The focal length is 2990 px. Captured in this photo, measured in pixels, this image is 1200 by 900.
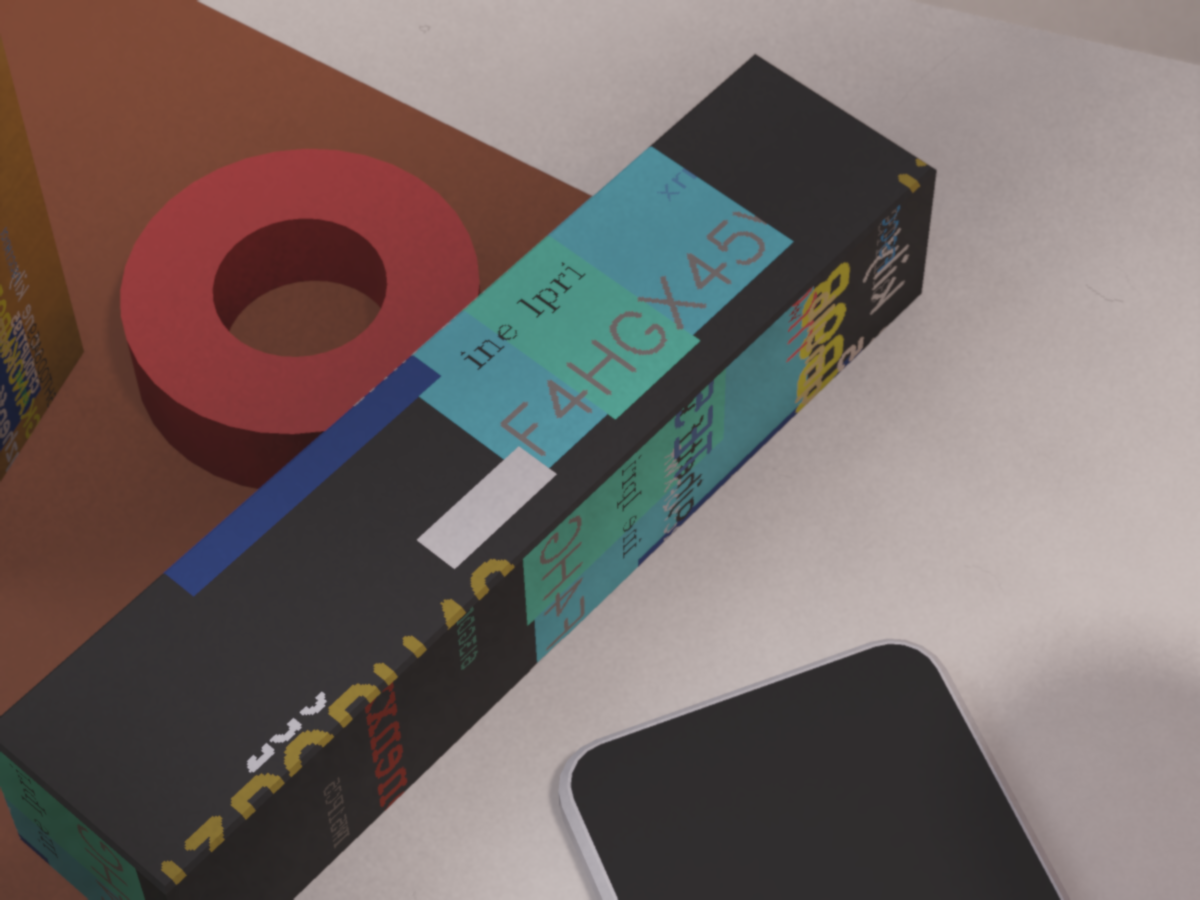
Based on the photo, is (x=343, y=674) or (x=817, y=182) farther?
(x=817, y=182)

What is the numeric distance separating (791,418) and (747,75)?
0.064m

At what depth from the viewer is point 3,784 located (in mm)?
486

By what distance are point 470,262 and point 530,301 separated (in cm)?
3.3

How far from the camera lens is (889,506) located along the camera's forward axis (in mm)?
541

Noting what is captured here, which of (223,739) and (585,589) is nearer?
(223,739)

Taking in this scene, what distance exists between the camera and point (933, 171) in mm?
536

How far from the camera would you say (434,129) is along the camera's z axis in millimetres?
593

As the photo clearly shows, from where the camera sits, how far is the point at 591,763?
1.649 ft

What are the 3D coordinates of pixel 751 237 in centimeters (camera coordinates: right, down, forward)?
(2.7, -3.8, 52.7)

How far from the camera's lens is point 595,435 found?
50.4cm

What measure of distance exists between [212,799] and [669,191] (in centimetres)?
14.2

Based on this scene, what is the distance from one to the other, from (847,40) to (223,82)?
126 millimetres

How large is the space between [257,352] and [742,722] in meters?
0.112

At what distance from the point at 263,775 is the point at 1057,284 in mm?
191

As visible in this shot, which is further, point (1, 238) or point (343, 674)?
point (1, 238)

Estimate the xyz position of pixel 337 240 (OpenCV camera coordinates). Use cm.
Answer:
(-4.9, -3.9, 56.0)

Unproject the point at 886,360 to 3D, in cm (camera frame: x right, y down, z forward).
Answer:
(5.4, -1.7, 55.9)

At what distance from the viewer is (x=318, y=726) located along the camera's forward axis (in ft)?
1.551

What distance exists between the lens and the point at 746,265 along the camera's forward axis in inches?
20.63

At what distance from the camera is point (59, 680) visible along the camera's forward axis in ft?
1.569
